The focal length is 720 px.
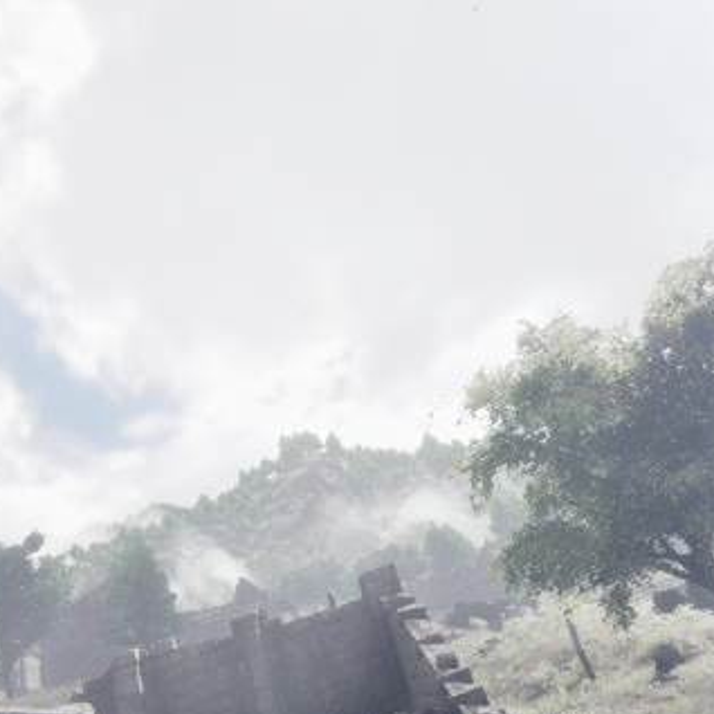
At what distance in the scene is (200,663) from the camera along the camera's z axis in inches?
1024

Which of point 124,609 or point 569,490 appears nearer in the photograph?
point 569,490

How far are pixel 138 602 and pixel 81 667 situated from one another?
30554mm

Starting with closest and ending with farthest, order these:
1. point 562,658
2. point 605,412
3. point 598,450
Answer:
1. point 605,412
2. point 598,450
3. point 562,658

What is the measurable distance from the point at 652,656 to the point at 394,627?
25.8ft

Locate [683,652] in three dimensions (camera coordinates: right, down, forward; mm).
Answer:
(9767, 8803, 23698)

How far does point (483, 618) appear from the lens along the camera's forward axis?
48.6 metres

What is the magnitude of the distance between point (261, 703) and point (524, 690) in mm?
8913

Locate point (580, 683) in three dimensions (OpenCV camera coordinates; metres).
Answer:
(6.64, 9.77, 23.59)

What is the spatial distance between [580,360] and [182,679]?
1814cm

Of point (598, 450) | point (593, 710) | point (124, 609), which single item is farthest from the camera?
point (124, 609)

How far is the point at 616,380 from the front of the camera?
51.7 ft

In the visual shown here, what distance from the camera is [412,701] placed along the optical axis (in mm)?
24710

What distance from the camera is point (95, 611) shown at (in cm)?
7683

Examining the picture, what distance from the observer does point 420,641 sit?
2151 centimetres

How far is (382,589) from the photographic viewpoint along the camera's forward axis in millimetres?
27255

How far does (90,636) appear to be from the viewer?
76819mm

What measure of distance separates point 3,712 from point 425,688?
11.3 metres

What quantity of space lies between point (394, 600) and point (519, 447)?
31.1 feet

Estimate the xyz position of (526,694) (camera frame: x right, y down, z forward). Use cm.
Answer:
(550, 1112, 2583)

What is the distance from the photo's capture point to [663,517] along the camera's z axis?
634 inches

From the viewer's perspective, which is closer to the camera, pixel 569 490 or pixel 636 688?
pixel 569 490
